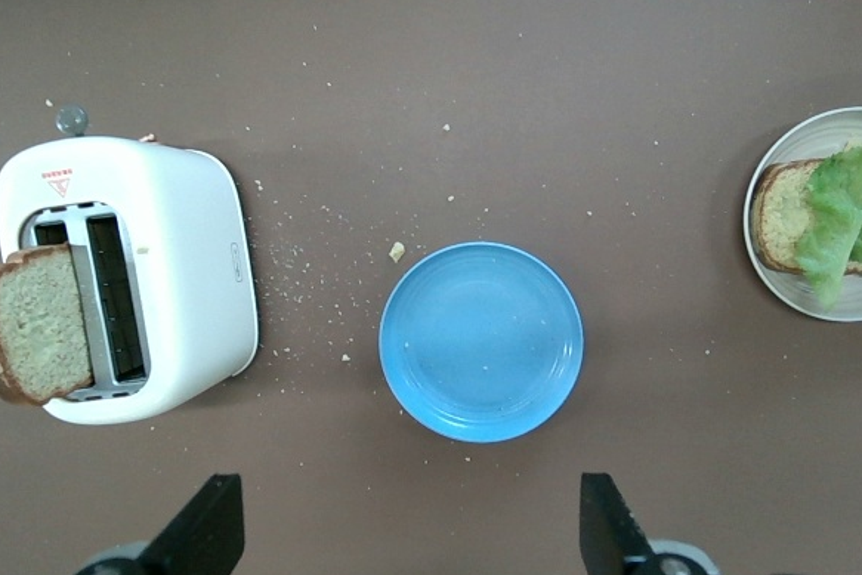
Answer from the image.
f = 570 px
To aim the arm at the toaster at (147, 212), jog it 21.5 cm to the left and 8.2 cm up.
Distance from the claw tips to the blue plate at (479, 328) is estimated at 40.9 cm.
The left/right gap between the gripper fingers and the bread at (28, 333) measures 27.6 cm to the left.
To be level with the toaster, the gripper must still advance 26.6 cm.
